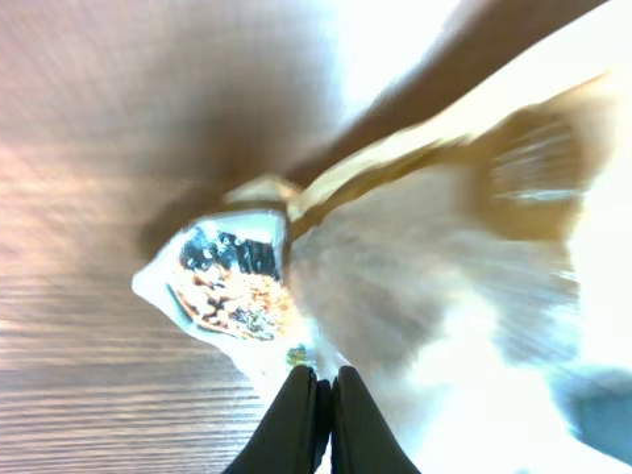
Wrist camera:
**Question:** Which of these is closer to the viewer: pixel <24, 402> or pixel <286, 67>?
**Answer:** pixel <286, 67>

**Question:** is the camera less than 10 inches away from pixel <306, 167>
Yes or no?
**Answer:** Yes

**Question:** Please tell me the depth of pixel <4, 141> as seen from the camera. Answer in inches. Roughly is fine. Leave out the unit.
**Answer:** 5

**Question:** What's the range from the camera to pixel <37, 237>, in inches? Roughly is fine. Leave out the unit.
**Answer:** 5

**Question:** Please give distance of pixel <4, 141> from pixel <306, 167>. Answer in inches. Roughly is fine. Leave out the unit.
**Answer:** 3

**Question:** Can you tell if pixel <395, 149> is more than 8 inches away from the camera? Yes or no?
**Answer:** No

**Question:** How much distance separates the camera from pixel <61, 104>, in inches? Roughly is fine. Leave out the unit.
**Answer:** 5

